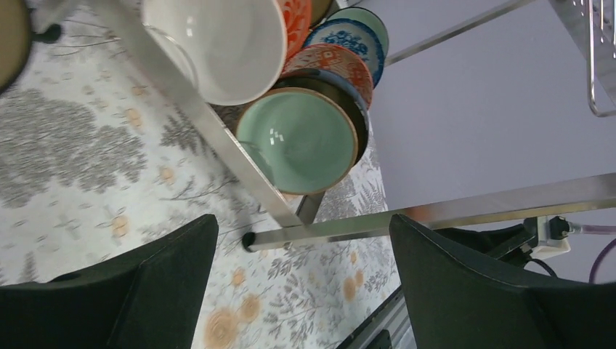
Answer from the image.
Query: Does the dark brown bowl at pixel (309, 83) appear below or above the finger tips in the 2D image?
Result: Above
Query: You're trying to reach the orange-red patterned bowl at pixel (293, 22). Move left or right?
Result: Left
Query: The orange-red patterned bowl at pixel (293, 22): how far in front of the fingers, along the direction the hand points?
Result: 0.226 m
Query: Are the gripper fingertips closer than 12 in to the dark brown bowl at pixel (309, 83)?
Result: Yep
